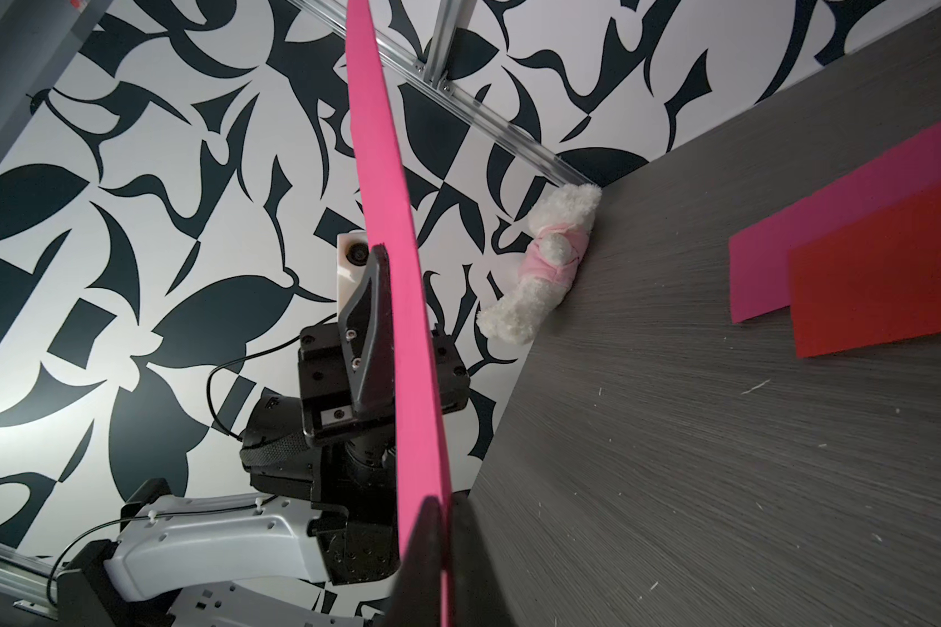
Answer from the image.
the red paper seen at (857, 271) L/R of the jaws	right
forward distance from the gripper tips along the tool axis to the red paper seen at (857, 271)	19.1 centimeters
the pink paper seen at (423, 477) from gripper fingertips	1.2 centimeters
